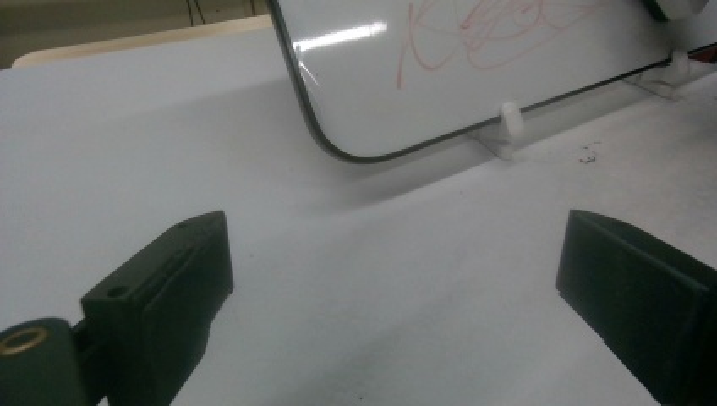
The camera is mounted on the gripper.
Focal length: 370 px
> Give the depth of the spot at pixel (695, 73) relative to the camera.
Approximately 31.8 centimeters.
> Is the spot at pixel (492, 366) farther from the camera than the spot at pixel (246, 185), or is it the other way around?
The spot at pixel (246, 185), it's more distant.
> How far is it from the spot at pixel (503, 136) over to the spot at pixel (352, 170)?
About 9.5 centimeters apart.
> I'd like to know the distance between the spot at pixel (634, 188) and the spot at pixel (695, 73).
The distance is about 19.3 centimeters.
